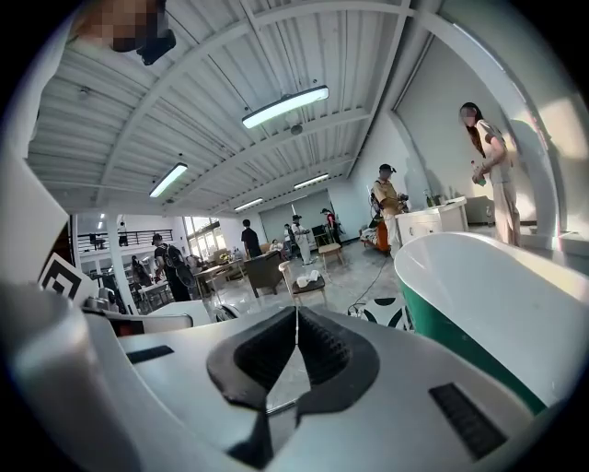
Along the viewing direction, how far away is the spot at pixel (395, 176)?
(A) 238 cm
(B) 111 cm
A
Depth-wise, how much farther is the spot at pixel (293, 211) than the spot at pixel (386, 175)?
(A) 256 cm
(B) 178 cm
A
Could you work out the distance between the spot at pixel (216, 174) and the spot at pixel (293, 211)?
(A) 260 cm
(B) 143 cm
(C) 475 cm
A
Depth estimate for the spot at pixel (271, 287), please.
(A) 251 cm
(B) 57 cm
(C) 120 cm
A
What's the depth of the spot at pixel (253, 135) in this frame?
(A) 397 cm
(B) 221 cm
B
